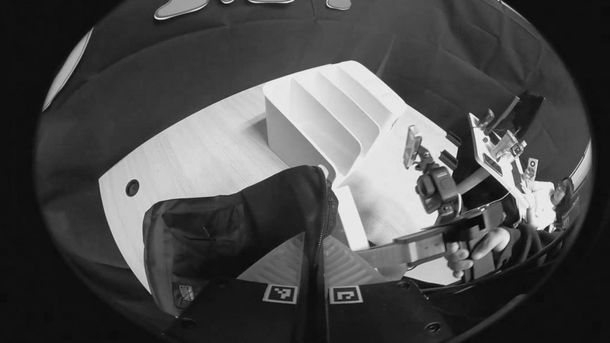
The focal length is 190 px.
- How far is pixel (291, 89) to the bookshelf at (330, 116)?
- 123 millimeters
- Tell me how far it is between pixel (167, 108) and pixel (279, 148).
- 378 millimeters
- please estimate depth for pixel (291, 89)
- 385 millimeters
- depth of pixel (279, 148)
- 443 millimeters
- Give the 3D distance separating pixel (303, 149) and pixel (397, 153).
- 364 millimeters
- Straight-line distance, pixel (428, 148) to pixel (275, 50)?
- 688 millimeters
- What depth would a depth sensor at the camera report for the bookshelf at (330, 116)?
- 357 millimeters
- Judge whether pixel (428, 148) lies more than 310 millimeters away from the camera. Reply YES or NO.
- YES
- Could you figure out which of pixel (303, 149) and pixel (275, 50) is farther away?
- Pixel (275, 50)
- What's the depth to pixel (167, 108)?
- 407 millimeters
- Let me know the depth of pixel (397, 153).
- 552 millimeters
